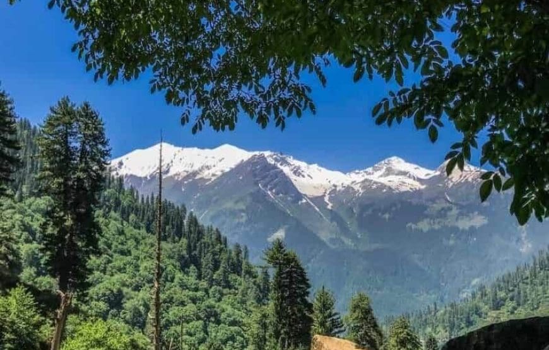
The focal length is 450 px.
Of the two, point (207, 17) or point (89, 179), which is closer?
point (207, 17)

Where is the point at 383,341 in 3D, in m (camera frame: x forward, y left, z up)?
(70.62, -17.04, -25.92)

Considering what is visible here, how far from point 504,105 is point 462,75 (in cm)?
37

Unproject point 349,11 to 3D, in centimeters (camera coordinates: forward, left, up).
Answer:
(346, -57, 124)

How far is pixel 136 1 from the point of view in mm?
4871

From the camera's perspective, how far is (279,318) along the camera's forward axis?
51969 mm

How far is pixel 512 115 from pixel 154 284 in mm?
19485

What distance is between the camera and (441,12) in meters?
3.60

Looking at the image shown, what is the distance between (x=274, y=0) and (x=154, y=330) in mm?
18745

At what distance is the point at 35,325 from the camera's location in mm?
26953

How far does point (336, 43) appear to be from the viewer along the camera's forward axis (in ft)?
11.1

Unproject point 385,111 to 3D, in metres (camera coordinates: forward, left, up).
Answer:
(3.68, -0.90, 0.52)

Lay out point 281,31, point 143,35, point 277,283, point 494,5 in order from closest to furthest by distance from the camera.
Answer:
point 494,5 → point 281,31 → point 143,35 → point 277,283

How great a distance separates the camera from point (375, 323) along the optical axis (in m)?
62.0

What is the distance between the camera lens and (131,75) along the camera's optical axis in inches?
220

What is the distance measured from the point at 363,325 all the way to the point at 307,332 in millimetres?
11189

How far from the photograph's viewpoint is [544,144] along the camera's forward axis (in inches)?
125

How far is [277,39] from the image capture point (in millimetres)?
3861

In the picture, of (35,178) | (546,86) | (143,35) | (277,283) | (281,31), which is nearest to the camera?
(546,86)

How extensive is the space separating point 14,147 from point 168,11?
3646 cm

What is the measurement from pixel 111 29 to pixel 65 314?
62.0 feet

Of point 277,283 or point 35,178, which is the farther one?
point 277,283
